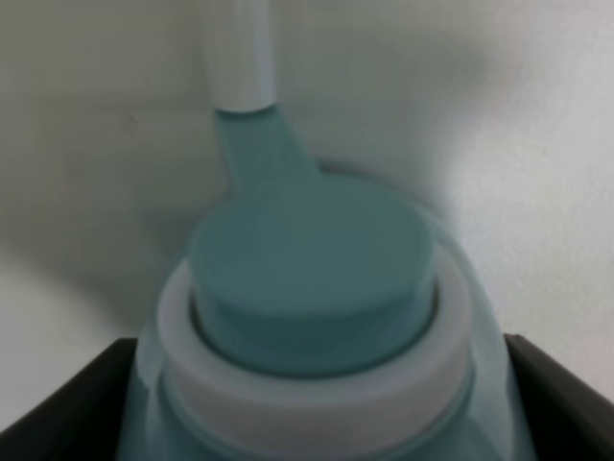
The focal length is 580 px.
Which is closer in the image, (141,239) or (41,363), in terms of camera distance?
(141,239)

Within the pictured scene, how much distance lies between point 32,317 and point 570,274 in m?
0.126

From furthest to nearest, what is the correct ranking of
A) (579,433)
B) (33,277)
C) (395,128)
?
(33,277) → (395,128) → (579,433)

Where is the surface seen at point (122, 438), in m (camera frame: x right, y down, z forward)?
(-0.032, 0.036, 0.103)

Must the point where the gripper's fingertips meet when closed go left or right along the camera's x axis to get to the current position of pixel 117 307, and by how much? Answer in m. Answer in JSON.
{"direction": "left", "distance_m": 0.049}

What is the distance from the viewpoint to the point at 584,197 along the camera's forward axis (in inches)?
4.78

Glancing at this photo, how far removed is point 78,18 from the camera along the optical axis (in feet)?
0.339

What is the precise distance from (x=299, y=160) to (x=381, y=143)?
1.7 centimetres

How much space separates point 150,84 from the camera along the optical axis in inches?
4.31

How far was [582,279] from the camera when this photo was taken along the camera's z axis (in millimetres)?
133

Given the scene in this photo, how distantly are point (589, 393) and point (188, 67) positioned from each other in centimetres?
9.0

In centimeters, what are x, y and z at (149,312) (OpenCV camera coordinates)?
(-3.7, 1.9, 13.8)

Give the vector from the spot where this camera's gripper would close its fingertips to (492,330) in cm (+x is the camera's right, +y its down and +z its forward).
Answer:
(3.9, -0.8, 1.7)

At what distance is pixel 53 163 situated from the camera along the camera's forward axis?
119 millimetres

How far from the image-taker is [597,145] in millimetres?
115

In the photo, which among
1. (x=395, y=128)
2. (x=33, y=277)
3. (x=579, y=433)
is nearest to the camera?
(x=579, y=433)

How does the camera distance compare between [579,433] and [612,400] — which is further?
[612,400]

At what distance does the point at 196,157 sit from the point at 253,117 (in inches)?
0.59

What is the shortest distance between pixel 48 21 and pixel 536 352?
0.109 metres

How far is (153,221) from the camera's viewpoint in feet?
0.412

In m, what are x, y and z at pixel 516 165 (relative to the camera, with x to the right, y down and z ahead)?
(0.043, -0.014, 0.118)

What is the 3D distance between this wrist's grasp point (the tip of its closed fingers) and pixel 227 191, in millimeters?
45

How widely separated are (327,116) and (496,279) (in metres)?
0.055

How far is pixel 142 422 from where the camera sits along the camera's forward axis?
0.370 feet

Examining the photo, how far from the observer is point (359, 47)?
0.105 m

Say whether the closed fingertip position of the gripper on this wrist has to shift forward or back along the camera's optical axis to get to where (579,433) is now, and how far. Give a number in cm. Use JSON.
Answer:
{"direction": "back", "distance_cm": 2.9}
